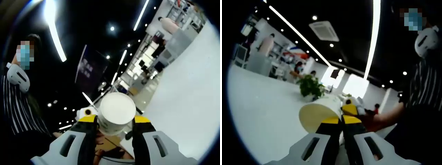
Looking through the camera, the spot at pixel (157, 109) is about 0.46 meters away.
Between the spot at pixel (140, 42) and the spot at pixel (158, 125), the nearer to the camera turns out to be the spot at pixel (158, 125).
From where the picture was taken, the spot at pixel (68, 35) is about 1.54 meters away.
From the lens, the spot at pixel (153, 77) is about 4.73 meters away.
